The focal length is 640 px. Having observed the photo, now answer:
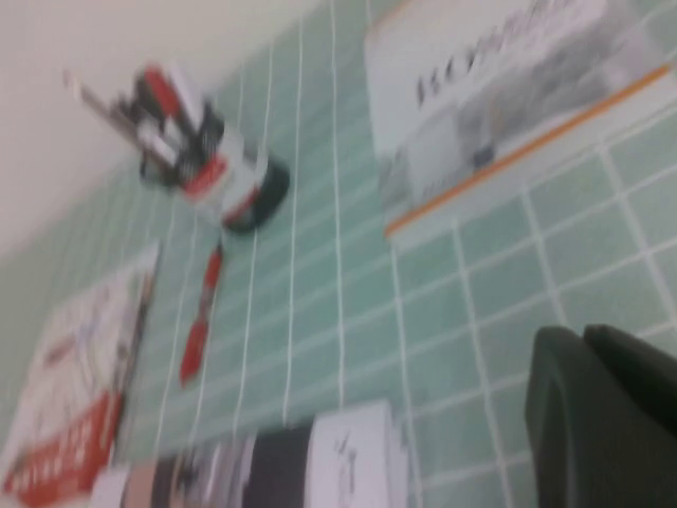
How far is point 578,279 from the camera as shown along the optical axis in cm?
32.2

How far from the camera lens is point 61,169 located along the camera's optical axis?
95.4 cm

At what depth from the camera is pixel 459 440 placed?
1.060 feet

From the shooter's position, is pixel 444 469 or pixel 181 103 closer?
pixel 444 469

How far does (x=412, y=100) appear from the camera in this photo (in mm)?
476

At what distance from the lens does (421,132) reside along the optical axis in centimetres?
44.7

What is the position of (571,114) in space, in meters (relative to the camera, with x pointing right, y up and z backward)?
(0.135, 0.082, -0.359)

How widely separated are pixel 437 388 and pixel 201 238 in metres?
0.364

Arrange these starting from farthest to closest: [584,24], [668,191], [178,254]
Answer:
[178,254] → [584,24] → [668,191]

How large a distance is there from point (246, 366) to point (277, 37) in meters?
0.465

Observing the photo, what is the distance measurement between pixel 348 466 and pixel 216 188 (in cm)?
27.6

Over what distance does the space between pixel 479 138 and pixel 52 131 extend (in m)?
0.698

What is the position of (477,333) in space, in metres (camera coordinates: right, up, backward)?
(0.080, -0.040, -0.348)

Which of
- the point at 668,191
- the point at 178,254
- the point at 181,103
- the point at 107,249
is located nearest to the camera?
the point at 668,191

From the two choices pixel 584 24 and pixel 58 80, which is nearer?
pixel 584 24

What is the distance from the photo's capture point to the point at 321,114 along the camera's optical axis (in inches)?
23.77

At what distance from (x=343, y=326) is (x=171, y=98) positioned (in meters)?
0.234

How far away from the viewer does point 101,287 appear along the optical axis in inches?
29.24

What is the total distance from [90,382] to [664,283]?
20.55 inches

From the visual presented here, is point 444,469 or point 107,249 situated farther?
point 107,249

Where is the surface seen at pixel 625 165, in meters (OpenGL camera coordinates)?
(0.155, 0.050, -0.337)

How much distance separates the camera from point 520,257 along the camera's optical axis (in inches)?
13.92

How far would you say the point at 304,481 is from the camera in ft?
1.179
